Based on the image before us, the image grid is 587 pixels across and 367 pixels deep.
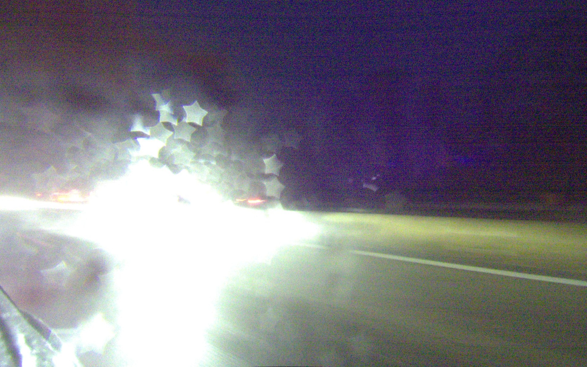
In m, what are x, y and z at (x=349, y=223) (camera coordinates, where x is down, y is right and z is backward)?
(1.04, 1.59, -7.98)

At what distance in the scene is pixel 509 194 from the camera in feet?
108

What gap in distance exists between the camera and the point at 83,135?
395 centimetres

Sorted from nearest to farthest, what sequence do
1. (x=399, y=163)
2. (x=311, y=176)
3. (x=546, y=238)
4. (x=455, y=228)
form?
(x=546, y=238), (x=455, y=228), (x=399, y=163), (x=311, y=176)

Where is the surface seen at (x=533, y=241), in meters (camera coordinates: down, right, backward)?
(1.04, 4.44, -5.53)

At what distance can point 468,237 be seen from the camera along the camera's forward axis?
621 centimetres

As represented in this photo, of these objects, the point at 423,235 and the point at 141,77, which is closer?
the point at 141,77

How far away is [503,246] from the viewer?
19.1 feet

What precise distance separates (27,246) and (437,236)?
1143 centimetres

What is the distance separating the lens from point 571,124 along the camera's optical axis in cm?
4040

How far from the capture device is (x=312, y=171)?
66423 millimetres

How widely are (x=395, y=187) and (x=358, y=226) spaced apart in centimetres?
5544

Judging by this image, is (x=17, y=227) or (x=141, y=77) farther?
(x=17, y=227)

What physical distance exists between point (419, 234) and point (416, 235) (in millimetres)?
69

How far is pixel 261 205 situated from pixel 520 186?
3090 cm

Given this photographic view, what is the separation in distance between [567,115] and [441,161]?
64.7 feet

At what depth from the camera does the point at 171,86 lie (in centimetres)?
139

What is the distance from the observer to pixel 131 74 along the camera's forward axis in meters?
1.35

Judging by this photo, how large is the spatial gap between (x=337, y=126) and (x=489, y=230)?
5737 cm

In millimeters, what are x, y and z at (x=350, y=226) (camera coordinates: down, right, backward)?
(1113, 1606, -7988)

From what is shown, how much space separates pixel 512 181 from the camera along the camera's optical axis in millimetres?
33357

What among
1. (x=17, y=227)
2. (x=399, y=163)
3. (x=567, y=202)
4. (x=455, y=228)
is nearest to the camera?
(x=455, y=228)

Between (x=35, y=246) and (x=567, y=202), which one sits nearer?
(x=35, y=246)
